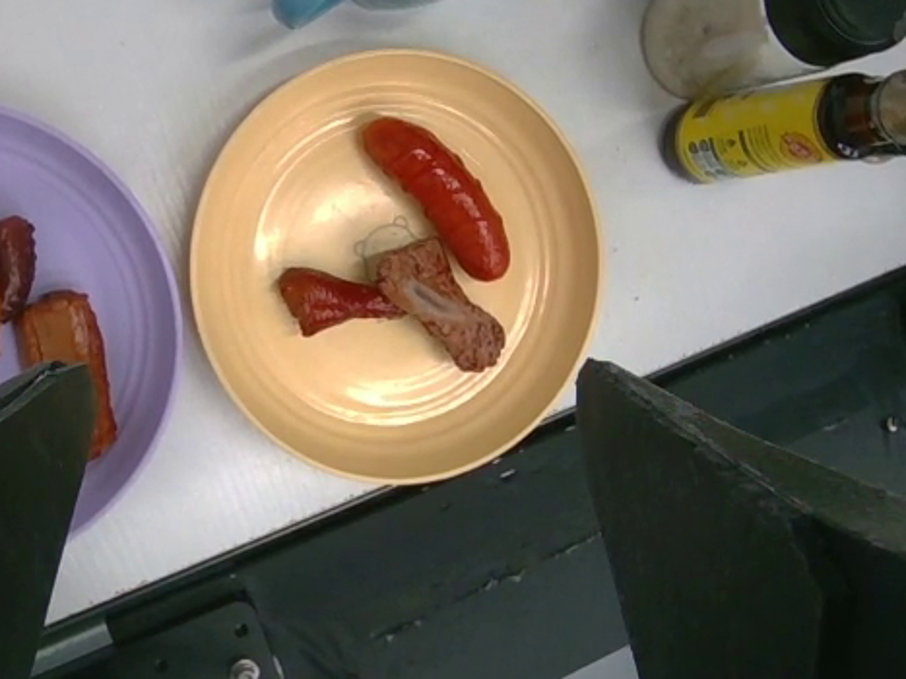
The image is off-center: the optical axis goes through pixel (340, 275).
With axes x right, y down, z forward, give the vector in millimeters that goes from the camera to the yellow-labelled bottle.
(207, -65, 339)
